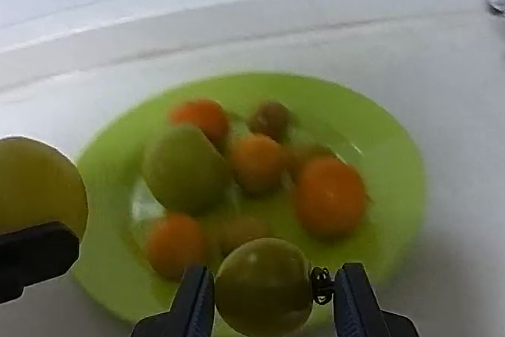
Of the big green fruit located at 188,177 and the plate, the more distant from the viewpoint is the plate.
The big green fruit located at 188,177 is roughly 44 mm across.
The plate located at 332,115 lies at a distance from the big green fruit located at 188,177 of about 117 mm.
